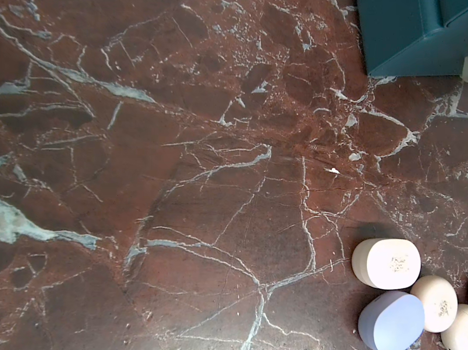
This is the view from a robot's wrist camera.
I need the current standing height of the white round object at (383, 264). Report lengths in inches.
1.1in

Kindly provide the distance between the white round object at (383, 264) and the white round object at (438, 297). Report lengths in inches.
3.0in

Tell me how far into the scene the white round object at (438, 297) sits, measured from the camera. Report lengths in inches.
10.8in

